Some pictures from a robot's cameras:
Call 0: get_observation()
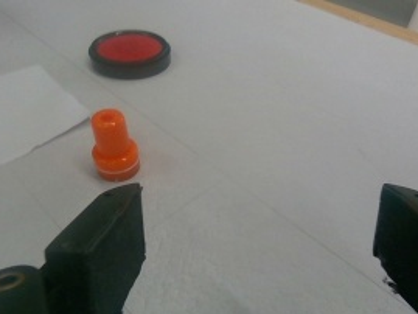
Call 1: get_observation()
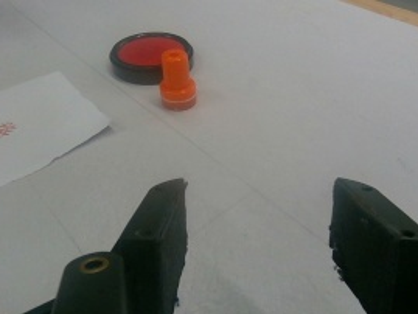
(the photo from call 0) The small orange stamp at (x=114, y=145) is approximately 0.024 meters in width.
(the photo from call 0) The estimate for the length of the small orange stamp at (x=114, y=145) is 0.040 meters.
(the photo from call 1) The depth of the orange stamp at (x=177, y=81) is 0.234 meters.
